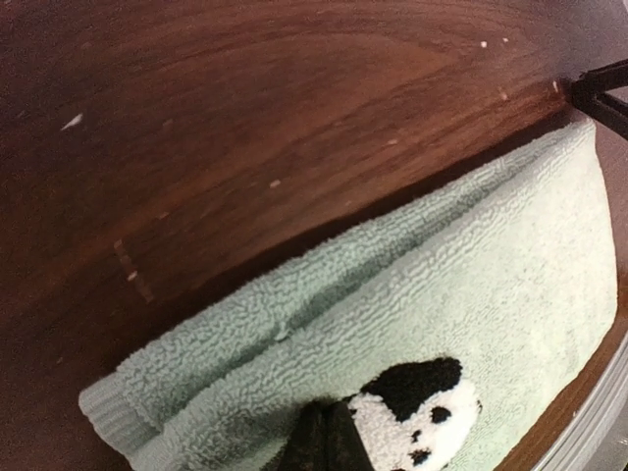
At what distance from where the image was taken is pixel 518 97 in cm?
12.9

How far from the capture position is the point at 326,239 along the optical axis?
0.096 meters

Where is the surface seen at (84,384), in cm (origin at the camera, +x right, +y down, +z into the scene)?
(-6.8, 3.9, 7.1)

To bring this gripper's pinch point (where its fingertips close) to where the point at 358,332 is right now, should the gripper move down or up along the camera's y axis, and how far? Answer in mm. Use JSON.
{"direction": "up", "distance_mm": 30}

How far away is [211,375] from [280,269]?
0.033 m

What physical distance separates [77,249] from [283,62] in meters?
0.078

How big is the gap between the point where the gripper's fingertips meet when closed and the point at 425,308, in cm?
4.5

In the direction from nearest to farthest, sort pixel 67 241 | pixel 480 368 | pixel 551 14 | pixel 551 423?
pixel 67 241
pixel 480 368
pixel 551 14
pixel 551 423

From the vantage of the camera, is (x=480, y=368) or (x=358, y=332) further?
(x=480, y=368)

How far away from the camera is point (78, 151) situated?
6.8 centimetres

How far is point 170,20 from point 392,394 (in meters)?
0.130

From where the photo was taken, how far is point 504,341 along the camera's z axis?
11.3 centimetres

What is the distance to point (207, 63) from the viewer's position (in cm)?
7.9

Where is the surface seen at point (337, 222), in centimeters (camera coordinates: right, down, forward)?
(0.4, -0.7, 9.7)

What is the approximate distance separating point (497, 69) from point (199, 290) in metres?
0.152

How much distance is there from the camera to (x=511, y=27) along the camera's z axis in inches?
5.02

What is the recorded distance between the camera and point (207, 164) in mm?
82

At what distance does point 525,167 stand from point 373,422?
11.4 cm

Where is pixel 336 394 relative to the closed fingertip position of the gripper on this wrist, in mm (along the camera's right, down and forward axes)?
(3, -12, -10)

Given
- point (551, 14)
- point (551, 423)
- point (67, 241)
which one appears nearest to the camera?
point (67, 241)

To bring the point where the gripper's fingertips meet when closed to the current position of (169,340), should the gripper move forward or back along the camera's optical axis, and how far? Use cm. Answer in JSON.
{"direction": "back", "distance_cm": 1.9}

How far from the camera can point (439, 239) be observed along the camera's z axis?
0.096 m

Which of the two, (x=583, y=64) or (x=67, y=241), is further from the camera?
(x=583, y=64)

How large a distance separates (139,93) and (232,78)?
0.026 meters

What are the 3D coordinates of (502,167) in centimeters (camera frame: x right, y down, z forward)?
(7.1, -3.1, 11.5)

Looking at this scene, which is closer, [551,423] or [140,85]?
[140,85]

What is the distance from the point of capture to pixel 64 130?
66mm
